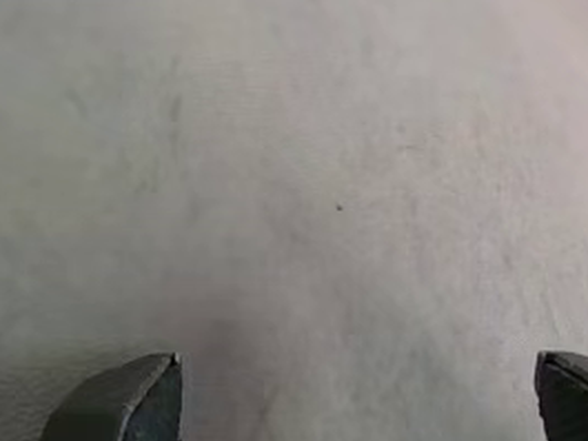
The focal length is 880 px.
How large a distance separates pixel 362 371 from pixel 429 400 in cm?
2.0

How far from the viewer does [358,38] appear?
7.53 inches

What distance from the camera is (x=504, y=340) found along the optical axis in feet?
0.623

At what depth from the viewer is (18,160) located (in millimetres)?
105

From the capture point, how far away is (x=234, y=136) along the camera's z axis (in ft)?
0.462

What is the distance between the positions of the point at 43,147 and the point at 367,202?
2.89 inches

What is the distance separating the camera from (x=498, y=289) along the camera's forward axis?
0.646 feet

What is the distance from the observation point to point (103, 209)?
0.112 meters

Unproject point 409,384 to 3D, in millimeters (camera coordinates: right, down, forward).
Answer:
(20, 29, 152)

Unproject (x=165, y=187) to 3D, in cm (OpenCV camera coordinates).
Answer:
(-1.8, -0.4, 12.3)

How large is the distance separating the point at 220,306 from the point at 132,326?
0.68 inches

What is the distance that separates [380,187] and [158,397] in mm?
86

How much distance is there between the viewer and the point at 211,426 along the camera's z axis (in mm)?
110

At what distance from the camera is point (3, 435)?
0.284ft

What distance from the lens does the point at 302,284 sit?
139 mm

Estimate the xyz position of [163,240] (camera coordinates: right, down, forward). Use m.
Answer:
(-0.018, 0.003, 0.118)

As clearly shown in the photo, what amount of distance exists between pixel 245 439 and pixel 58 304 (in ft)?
0.104
